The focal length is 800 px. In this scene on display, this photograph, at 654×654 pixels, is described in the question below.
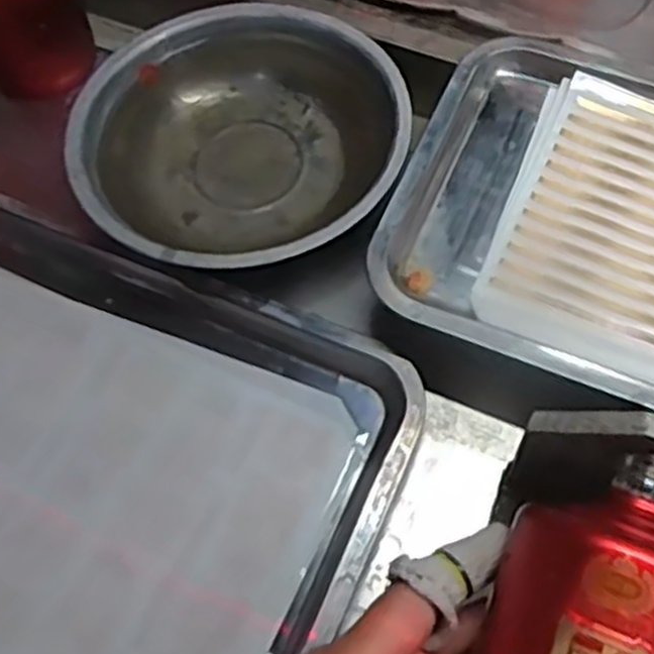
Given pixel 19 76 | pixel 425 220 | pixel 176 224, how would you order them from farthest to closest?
pixel 19 76 > pixel 176 224 > pixel 425 220

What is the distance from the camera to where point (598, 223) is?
1.427 ft

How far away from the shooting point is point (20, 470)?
1.483ft

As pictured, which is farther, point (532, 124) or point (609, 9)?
point (609, 9)

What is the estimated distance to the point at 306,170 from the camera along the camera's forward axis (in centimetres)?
51.2

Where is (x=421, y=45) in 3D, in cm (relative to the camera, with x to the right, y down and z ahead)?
(6.4, -19.0, 51.2)

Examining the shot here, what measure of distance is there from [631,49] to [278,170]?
0.250 meters

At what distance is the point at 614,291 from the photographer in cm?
41.4

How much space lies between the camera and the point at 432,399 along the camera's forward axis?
1.489ft

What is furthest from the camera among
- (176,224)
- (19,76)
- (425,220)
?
(19,76)

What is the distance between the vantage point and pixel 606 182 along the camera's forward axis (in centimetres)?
44.4

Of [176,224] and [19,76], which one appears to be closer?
[176,224]

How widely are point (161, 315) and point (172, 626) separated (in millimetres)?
168

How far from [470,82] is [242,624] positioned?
321 millimetres

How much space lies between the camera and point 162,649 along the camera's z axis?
40.7cm

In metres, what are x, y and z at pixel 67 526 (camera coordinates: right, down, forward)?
(-0.130, 0.097, 0.439)

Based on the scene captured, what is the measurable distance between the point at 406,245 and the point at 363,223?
30 millimetres

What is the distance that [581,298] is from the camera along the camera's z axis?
41.3 cm

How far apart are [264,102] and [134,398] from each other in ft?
0.681

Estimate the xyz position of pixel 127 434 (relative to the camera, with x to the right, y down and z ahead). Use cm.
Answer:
(-10.6, 5.4, 46.0)

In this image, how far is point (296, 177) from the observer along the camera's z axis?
0.510 meters

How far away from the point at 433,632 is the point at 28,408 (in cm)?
26.1
